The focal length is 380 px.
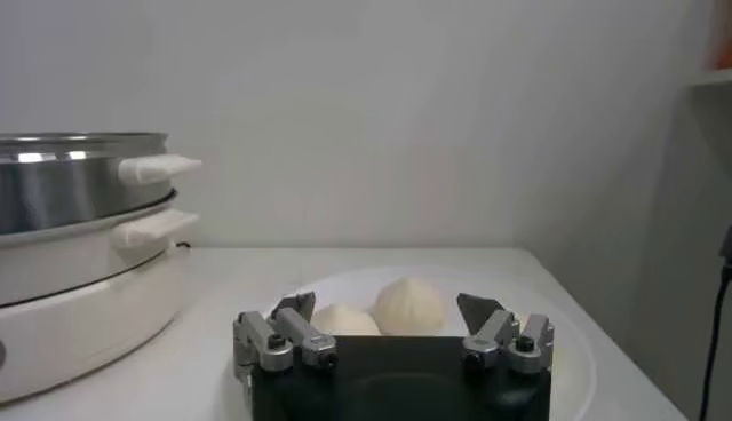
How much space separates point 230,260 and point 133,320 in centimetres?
27.8

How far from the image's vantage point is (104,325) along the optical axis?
0.347 meters

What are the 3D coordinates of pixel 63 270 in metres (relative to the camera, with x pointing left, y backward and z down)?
(0.257, -0.314, 0.046)

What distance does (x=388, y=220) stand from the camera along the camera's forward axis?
703 mm

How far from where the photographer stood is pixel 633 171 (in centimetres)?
65.8

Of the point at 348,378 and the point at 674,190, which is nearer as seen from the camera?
the point at 348,378

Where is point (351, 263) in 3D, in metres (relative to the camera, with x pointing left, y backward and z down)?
(0.030, -0.618, 0.079)

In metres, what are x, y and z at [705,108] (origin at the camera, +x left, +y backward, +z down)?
(-0.558, -0.627, -0.178)

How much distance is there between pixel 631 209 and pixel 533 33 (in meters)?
0.357

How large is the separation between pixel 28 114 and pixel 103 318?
1.964ft

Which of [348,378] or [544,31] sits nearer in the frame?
[348,378]

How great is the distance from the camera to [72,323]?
323 millimetres

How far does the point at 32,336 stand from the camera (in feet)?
1.001

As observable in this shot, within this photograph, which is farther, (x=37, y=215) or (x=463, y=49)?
(x=463, y=49)

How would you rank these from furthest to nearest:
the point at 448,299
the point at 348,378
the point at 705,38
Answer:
the point at 705,38
the point at 448,299
the point at 348,378

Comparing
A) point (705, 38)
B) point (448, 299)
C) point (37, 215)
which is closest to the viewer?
point (37, 215)

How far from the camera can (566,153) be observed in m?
0.658

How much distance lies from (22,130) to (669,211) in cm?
119.9

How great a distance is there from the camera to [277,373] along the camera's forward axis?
14.3 cm

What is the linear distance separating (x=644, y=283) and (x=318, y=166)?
64.9 cm

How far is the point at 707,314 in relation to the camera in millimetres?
713

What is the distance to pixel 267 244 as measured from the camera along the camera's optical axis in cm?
72.3

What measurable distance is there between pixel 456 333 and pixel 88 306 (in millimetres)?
347
